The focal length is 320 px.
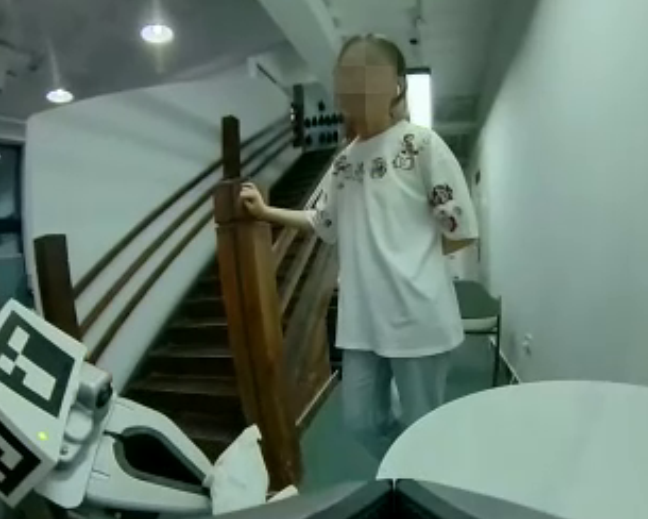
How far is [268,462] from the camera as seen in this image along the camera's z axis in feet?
3.86

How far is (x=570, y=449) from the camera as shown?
254 mm

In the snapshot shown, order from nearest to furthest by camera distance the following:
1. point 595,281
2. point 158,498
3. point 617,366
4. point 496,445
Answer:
point 158,498 < point 496,445 < point 617,366 < point 595,281

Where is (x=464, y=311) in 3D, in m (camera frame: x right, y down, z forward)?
(0.880, 0.313, 1.876)

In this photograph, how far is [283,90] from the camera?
4.73 m

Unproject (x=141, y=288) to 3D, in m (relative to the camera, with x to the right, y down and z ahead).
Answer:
(-1.301, 0.163, 2.233)

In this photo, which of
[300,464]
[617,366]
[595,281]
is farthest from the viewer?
[300,464]

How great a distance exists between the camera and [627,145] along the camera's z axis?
2.002 ft

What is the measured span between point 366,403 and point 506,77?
6.848ft

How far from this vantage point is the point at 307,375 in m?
1.78

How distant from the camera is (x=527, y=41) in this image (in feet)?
4.26

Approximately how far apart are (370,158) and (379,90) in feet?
0.59

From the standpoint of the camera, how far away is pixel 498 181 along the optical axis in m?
2.20

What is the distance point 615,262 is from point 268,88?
4531 millimetres

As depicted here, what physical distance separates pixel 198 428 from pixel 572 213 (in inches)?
78.60

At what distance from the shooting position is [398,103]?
853mm

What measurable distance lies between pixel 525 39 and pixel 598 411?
1.81m

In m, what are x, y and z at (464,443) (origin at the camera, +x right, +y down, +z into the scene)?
(0.170, 0.229, 0.330)

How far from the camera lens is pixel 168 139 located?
2656 mm

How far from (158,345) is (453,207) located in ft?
7.26

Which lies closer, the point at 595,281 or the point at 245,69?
the point at 595,281

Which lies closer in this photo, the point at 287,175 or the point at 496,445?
the point at 496,445

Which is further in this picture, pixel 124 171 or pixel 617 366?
pixel 124 171
